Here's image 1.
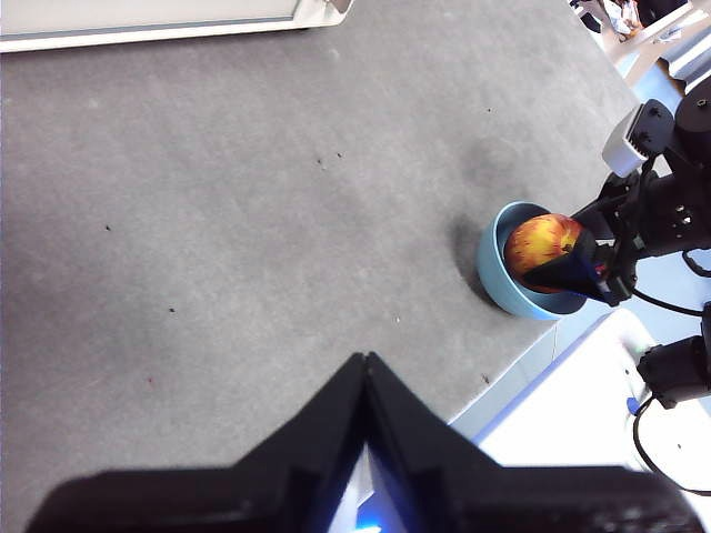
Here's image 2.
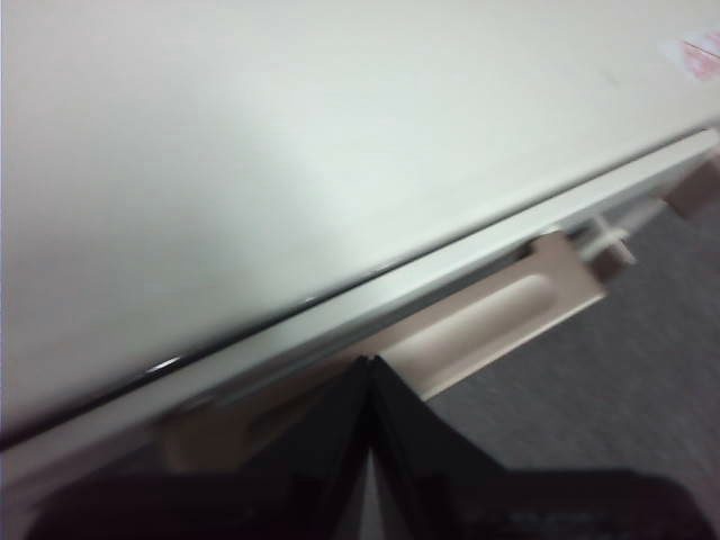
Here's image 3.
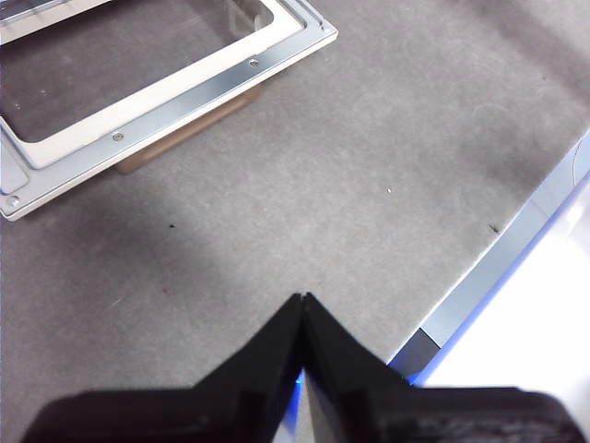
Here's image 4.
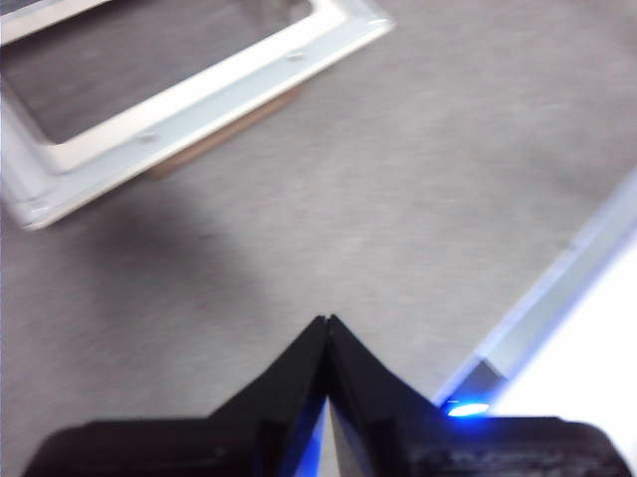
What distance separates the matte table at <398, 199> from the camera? It's roughly 0.350 meters from the lens.
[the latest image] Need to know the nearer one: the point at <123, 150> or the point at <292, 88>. It looks like the point at <123, 150> is nearer.
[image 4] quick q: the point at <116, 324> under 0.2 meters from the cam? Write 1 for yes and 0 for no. 0
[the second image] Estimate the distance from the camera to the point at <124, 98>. 0.154 meters from the camera.
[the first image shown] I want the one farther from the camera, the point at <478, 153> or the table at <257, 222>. The farther one is the point at <478, 153>.
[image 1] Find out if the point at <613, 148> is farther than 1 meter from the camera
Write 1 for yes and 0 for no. 0
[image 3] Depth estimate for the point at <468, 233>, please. Looks like 0.366 meters.
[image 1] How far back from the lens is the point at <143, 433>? About 0.312 meters from the camera.
